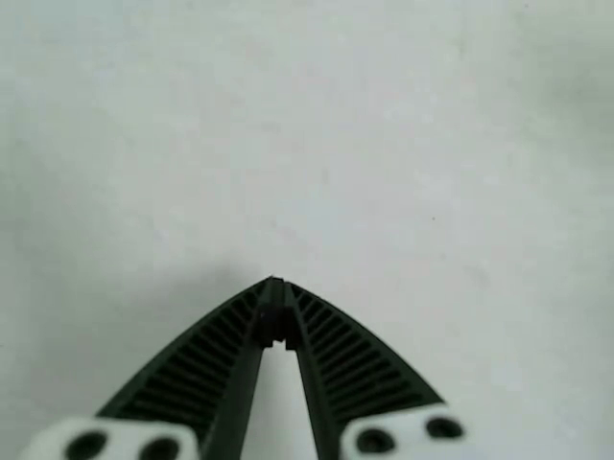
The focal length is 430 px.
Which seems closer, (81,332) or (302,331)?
(302,331)

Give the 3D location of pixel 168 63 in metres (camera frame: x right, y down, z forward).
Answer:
(-0.051, -0.060, 0.159)

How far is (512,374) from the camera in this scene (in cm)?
13.4

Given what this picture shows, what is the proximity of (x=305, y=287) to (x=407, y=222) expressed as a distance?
40 mm

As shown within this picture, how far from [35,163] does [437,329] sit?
0.151 meters

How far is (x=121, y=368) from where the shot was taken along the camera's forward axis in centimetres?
14.3

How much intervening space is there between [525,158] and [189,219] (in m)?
0.114

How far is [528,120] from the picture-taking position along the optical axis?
148mm

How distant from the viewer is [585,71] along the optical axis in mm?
149

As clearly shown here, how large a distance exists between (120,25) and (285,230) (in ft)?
0.331

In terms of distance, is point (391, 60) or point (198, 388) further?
point (391, 60)

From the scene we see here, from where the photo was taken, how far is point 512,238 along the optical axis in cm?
14.2

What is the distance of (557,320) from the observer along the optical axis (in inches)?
5.36

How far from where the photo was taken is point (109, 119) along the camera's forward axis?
6.19 inches

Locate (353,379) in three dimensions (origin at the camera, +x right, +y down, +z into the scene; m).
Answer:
(0.010, 0.031, 0.090)

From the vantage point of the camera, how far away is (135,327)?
0.473 feet

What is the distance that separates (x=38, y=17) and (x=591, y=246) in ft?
0.707

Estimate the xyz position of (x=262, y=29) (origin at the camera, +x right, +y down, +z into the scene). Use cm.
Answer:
(-1.6, -7.3, 15.8)

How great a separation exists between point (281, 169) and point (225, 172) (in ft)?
0.064

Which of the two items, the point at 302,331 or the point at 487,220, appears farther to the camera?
the point at 487,220

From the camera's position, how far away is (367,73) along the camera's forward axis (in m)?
0.152
